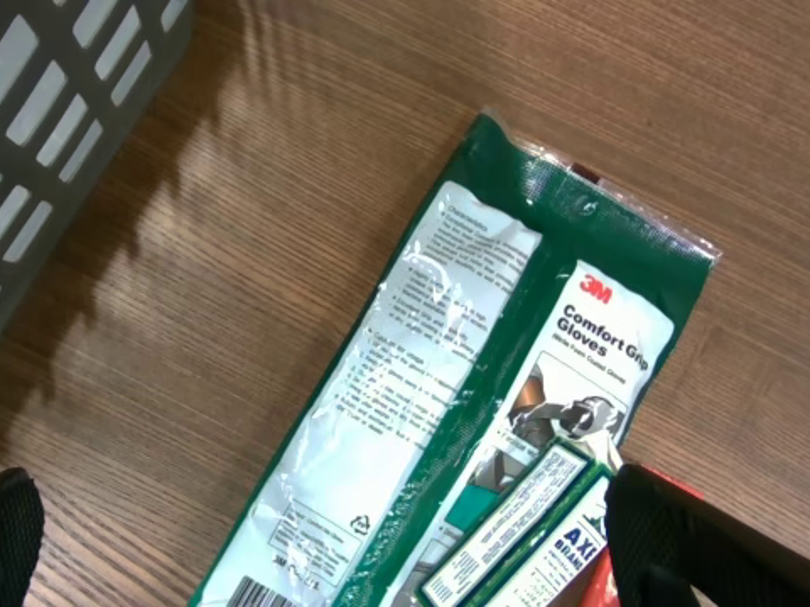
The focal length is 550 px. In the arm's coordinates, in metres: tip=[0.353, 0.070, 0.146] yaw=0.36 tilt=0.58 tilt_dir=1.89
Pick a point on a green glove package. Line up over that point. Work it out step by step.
Green glove package: at (515, 334)
Spot straight below the gripper: (315, 423)
Error right in the picture: about 0.088 m
Error up in the picture: about 0.040 m
Picture right, in the arm's axes = (cos(yaw), sin(yaw)) = (cos(0.36), sin(0.36)) = (0.936, 0.352)
Picture up, in the arm's axes = (-sin(yaw), cos(yaw)) = (-0.352, 0.936)
Move = error right * picture right + error up * picture up = 0.088 * (0.936, 0.352) + 0.040 * (-0.352, 0.936) = (0.068, 0.068) m
Goal = tip + move = (0.353, 0.070) + (0.068, 0.068) = (0.421, 0.138) m
Length of the move = sqrt(0.068^2 + 0.068^2) = 0.096 m
Already lined up (within 0.02 m)? 0.096 >= 0.02, so no
